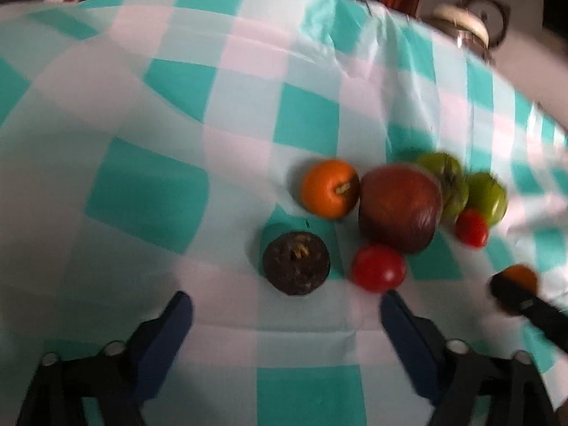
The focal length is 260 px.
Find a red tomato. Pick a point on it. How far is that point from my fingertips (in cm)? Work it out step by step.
Where the fingertips would meet: pixel (285, 293), depth ≈ 13.1 cm
Red tomato: pixel (379, 268), depth ≈ 14.7 cm
Ahead = object depth - fingertip depth = 14.7 - 13.1 = 1.6 cm
Right of the fingertips ≈ 5.5 cm
Down from the fingertips ≈ -0.9 cm
Total distance = sqrt(ahead^2 + right^2 + down^2) = sqrt(1.6^2 + 5.5^2 + (-0.9)^2) = 5.8 cm
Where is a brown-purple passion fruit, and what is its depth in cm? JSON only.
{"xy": [400, 208], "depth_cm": 14.6}
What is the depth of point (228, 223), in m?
0.147
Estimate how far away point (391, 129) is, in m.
0.236
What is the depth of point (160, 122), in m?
0.137
